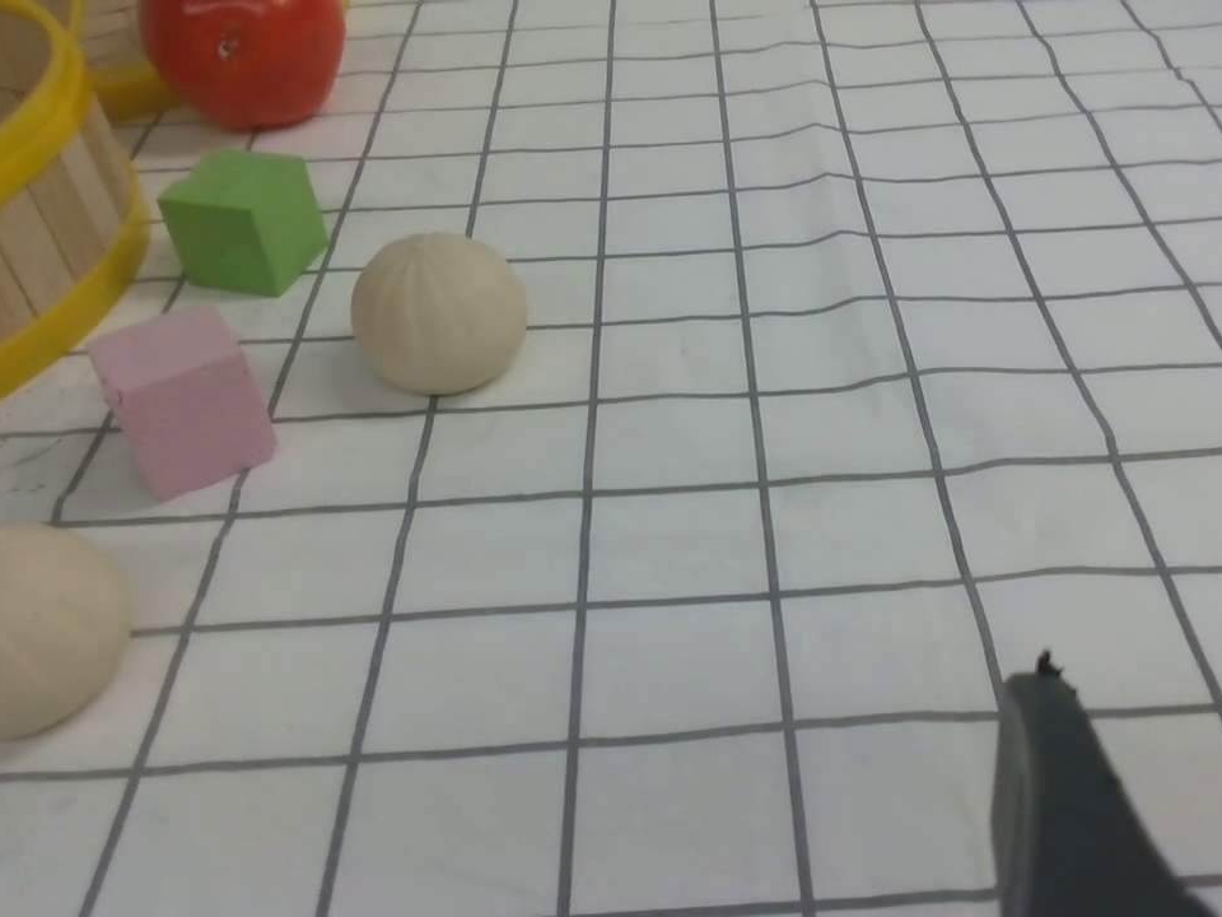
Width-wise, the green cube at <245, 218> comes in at 0.048 m.
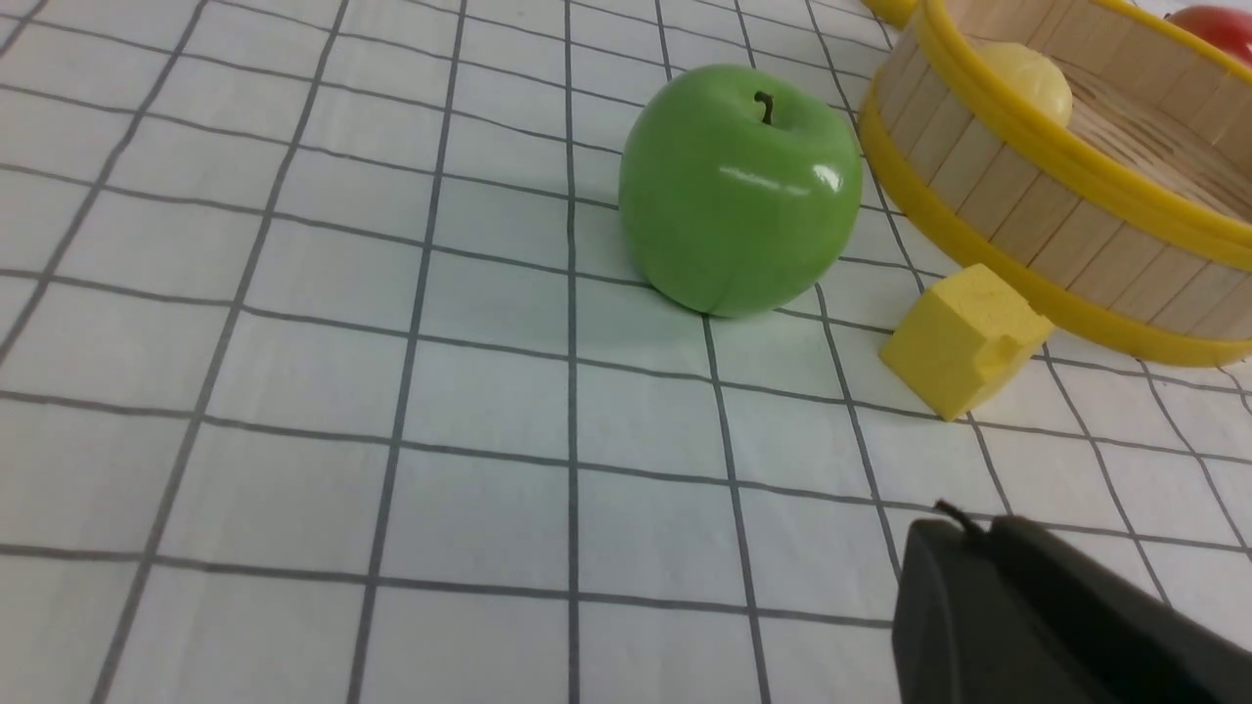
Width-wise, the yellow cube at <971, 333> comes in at 0.048 m.
